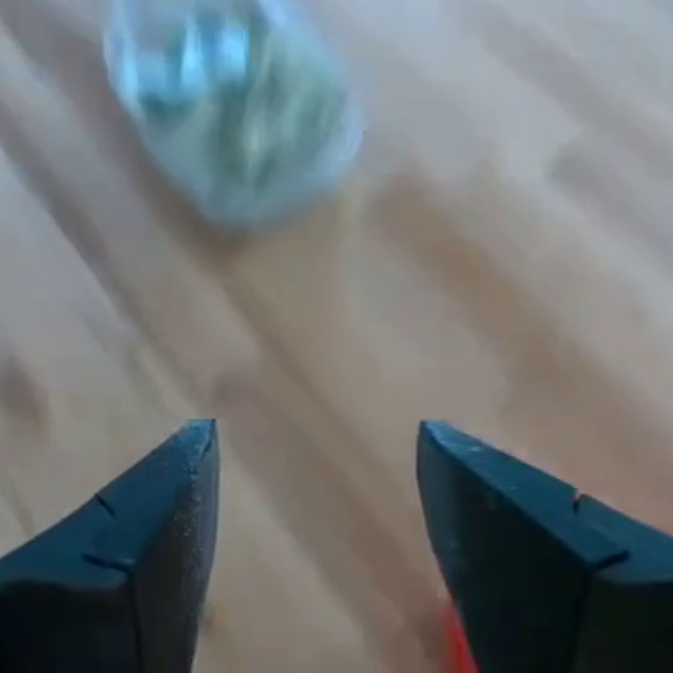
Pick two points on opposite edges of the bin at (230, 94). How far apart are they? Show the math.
True size ≈ 10.2 cm
Edges: (140, 139), (320, 44)
Apparent size = √((320 - 140)² + (139 - 44)²) = 204 px
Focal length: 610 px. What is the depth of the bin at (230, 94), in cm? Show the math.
Distance from the camera = focal length × true size / apparent size = 610 × 10.2 / 204 = 30.5 cm
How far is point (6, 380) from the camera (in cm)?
28.5
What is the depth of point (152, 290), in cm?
29.4
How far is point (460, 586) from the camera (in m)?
0.088
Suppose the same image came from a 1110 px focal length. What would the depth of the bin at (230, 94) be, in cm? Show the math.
Distance from the camera = focal length × true size / apparent size = 1110 × 10.2 / 204 = 55.5 cm
